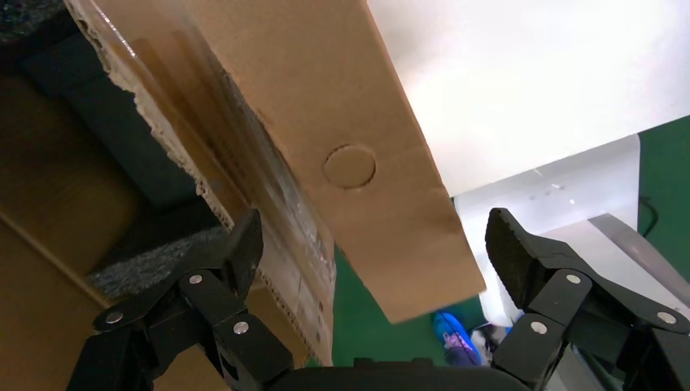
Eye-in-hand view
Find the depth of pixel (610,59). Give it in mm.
Estimated at 363 millimetres.
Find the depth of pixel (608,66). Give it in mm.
Estimated at 367 millimetres.
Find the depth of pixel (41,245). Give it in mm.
Estimated at 353 millimetres.
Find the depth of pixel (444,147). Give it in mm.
Estimated at 409 millimetres.
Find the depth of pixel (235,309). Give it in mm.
Estimated at 94 millimetres.
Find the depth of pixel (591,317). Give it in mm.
Estimated at 99 millimetres.
